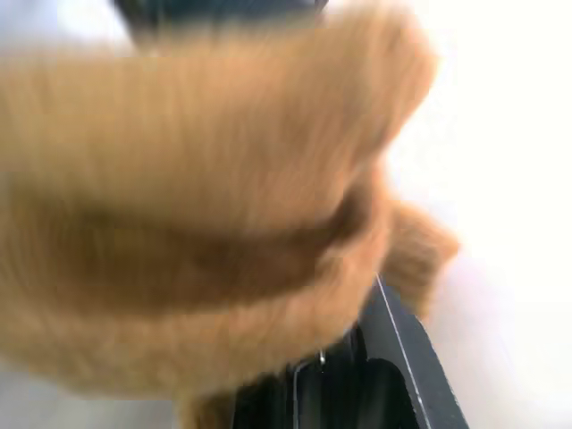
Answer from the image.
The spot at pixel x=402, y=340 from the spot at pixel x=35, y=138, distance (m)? 0.071 m
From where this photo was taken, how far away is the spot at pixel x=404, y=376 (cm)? 5.8 cm
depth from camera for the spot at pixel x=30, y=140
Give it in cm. 5.6 cm
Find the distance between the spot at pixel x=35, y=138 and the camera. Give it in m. 0.056 m
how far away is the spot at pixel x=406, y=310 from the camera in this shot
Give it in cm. 6.8 cm
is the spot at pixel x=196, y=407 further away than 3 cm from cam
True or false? True
